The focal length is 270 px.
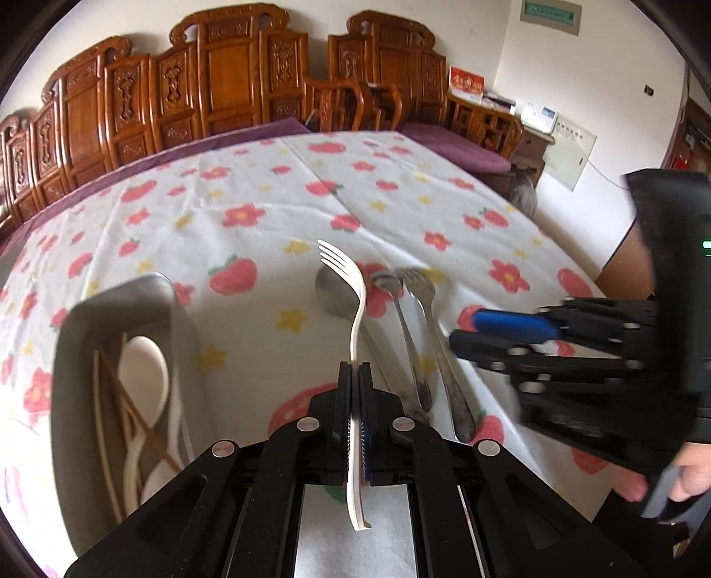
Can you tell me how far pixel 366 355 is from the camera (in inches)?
8.05

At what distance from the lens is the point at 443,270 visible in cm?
27.9

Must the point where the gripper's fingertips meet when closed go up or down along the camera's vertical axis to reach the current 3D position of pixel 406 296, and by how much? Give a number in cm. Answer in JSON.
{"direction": "up", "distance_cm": 4.1}

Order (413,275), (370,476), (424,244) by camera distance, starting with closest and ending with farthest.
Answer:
(370,476) → (413,275) → (424,244)

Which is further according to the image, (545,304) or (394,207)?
(394,207)

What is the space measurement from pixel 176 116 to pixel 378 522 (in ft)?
4.31

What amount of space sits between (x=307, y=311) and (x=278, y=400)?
0.261 feet

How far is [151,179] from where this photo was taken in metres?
0.38

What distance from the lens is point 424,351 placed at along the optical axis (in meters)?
0.21

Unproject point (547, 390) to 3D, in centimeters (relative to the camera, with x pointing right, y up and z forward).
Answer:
(8.0, -3.6, 8.9)

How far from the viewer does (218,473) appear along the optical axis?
0.05 metres

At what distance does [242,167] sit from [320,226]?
0.23 m

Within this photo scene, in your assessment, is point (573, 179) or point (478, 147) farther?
point (573, 179)

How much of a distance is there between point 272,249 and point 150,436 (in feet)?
0.69

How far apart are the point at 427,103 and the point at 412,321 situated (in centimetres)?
148.7

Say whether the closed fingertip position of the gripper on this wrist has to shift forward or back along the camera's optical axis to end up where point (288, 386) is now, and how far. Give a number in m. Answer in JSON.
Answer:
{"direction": "forward", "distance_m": 0.051}

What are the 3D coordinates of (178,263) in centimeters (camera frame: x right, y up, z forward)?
(-18.7, 4.2, 24.5)

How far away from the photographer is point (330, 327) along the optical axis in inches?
8.57

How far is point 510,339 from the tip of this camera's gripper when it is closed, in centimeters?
9.1

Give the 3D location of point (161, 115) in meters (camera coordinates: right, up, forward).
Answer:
(-0.789, 0.760, 0.699)

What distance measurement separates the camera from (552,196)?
1.31 metres

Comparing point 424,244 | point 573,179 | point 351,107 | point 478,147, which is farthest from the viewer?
point 573,179

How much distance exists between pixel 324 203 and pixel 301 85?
1002mm

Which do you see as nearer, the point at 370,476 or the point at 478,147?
the point at 370,476

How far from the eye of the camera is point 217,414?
0.16m

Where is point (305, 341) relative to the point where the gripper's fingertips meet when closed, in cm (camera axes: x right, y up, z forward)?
(-3.8, 0.5, 7.7)

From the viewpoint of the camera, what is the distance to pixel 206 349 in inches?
7.48
